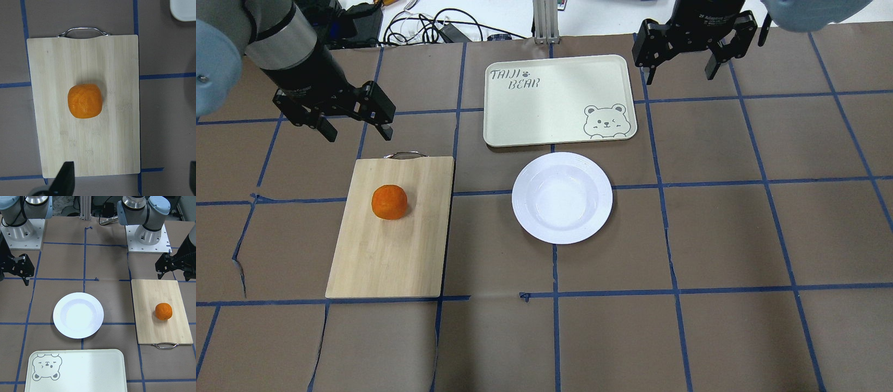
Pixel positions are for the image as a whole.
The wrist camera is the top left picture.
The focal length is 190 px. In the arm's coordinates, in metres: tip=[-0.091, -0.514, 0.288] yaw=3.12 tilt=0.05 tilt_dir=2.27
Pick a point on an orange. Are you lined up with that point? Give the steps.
Orange: at (85, 101)
Where the gripper would land: (118, 105)
Gap right in the picture ~ -0.066 m
Gap up in the picture ~ 0.023 m
Picture right, in the arm's axes = (cos(yaw), sin(yaw)) = (cos(3.12), sin(3.12)) = (-1.000, 0.022)
Picture up, in the arm's axes = (-sin(yaw), cos(yaw)) = (-0.022, -1.000)
Move = gap right * picture right + gap up * picture up = -0.066 * (-1.000, 0.022) + 0.023 * (-0.022, -1.000) = (0.065, -0.024) m
Target = tip + move = (-0.091, -0.514) + (0.065, -0.024) = (-0.026, -0.538) m
Distance to move = sqrt(0.065**2 + (-0.024)**2) = 0.069 m
Lined up (within 0.02 m)? 0.069 >= 0.02, so no
